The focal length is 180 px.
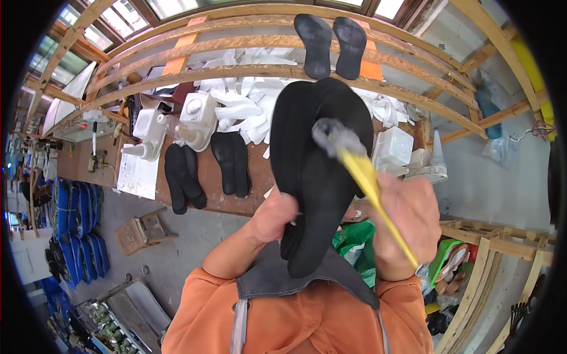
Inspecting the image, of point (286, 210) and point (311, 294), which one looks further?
point (311, 294)

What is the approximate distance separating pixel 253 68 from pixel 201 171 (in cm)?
45.9

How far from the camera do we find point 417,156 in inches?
21.46

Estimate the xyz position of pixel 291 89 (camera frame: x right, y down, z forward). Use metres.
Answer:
(0.007, -0.072, 0.127)

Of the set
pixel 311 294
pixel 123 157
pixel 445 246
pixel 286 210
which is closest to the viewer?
pixel 286 210

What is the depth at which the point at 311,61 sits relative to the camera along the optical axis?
0.981 ft

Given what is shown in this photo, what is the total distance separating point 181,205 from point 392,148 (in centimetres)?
75.8

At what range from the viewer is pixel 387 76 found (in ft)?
1.935

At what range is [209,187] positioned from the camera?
64.8 centimetres

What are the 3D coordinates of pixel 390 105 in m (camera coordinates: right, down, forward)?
(0.421, -0.303, 0.579)

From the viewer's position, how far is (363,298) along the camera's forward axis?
0.221 m

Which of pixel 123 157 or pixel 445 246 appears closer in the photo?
pixel 445 246

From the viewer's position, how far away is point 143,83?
12.30 inches

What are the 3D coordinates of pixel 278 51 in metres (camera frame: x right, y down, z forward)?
(-0.019, -0.470, 0.532)

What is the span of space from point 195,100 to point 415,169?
2.727 feet

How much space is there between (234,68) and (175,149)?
1.516 ft

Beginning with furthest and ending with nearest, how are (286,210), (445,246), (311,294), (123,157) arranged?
(123,157)
(445,246)
(311,294)
(286,210)

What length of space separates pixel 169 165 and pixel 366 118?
0.679m

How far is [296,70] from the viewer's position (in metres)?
0.312

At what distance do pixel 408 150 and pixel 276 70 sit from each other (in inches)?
20.03

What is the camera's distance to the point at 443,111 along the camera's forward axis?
31.2 cm

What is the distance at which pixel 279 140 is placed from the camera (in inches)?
5.44

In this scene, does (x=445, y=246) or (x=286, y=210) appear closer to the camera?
(x=286, y=210)
